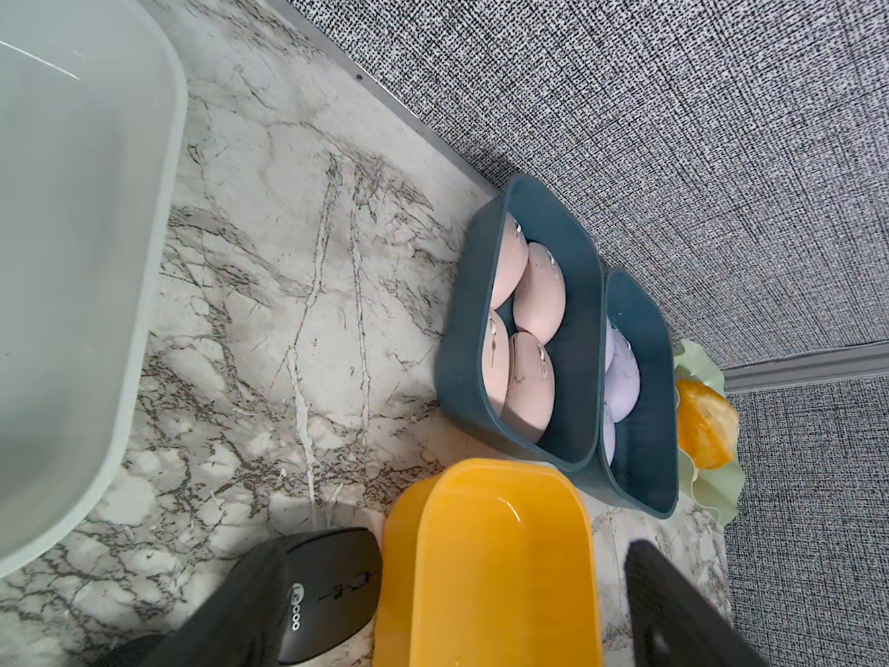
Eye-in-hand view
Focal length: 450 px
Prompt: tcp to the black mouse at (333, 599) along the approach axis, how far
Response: Looks like 8.9 cm.

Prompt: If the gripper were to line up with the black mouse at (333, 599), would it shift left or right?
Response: left

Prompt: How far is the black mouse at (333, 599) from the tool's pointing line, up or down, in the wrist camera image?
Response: Jog 15.6 cm down.

